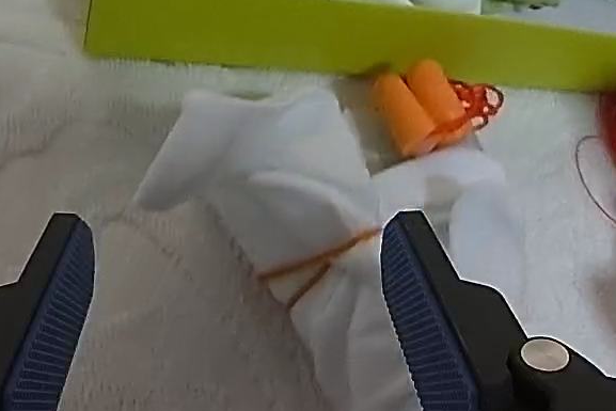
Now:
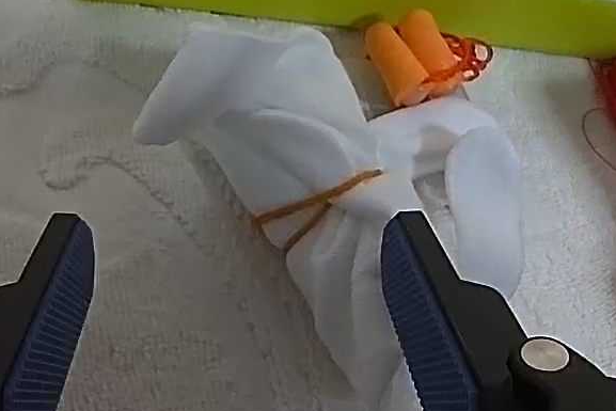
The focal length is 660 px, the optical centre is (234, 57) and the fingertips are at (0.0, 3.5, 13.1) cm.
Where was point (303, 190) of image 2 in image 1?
[306, 249]
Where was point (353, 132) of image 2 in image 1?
[355, 192]
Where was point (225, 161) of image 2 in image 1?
[231, 219]
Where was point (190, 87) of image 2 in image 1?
[196, 148]
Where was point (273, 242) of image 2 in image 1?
[278, 298]
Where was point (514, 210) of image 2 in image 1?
[519, 258]
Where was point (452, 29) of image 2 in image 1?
[461, 76]
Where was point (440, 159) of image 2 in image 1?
[445, 210]
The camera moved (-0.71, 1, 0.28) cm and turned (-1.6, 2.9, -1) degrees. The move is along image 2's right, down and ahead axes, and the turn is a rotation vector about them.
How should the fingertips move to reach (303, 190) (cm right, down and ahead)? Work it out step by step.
Match in image 1: (306, 249)
Lens distortion: too large to triangulate
Estimated depth: about 13.6 cm
Right of the camera = (x - centre x) * depth / focal length = (303 - 234) * 13.6 / 660 = 1.4 cm
Down from the camera = (y - centre y) * depth / focal length = (190 - 57) * 13.6 / 660 = 2.7 cm
Offset = (right, down, depth) - fingertips = (1.4, 2.7, 13.6) - (0.0, 3.5, 13.1) = (1.4, -0.8, 0.5) cm
Between the fingers? maybe
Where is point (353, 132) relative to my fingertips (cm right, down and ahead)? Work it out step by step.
Match in image 1: (355, 192)
Lens distortion: small
Without the rotation = (355, 192) rotated by (1.6, -2.9, 1) degrees = (318, 174)
Disparity in y = 174 - 132 = 42 px
Pixels from centre = 174 - 57 = 117 px
Depth = (focal length * move down - pixels from centre * move ahead) / disparity = (660 * 1 - 117 * 0.28) / 42 = (660 - 32.76) / 42 = 627.24 / 42 = 14.9 cm
Right of the camera = (x - centre x) * depth / focal length = (353 - 234) * 14.9 / 660 = 2.7 cm
Down from the camera = (y - centre y) * depth / focal length = (132 - 57) * 14.9 / 660 = 1.7 cm
Offset = (right, down, depth) - fingertips = (2.7, 1.7, 14.9) - (0.0, 3.5, 13.1) = (2.7, -1.8, 1.8) cm
Between the fingers? no
